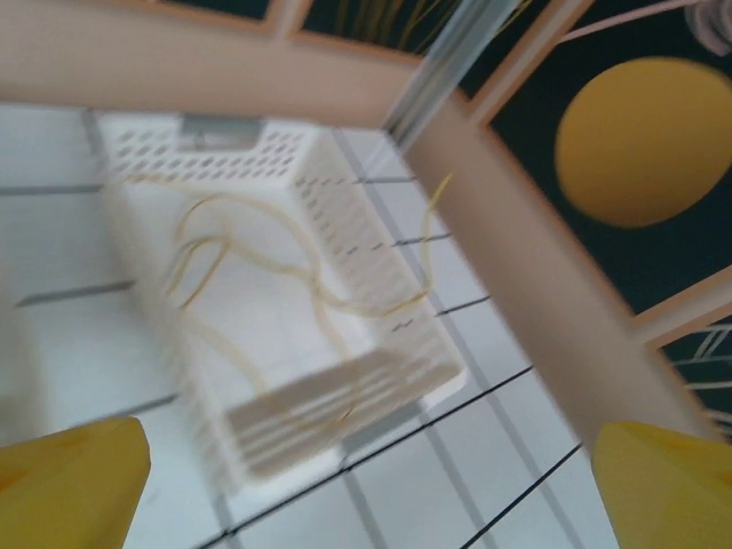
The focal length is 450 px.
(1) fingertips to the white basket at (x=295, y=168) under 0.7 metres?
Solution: Yes
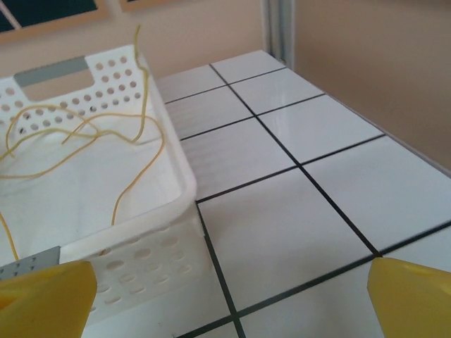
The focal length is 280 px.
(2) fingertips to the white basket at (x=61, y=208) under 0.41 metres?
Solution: Yes
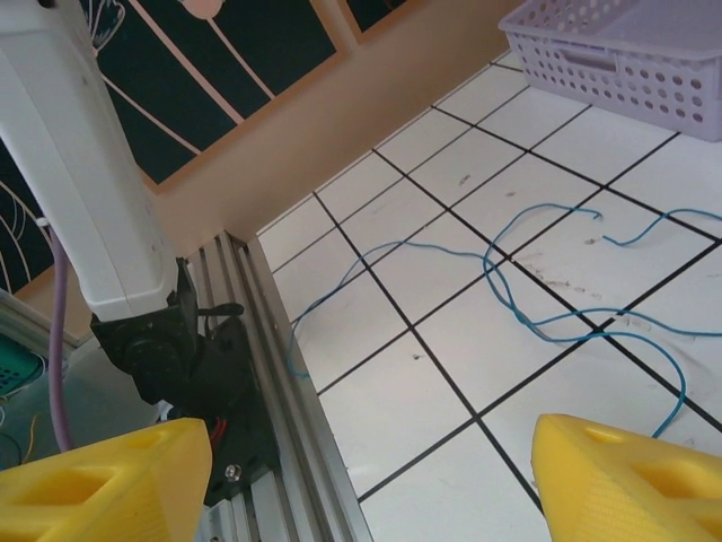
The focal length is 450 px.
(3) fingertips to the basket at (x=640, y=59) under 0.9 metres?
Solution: Yes
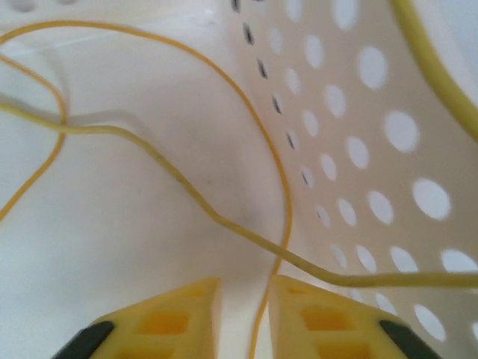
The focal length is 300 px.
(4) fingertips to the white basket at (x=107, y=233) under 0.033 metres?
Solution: No
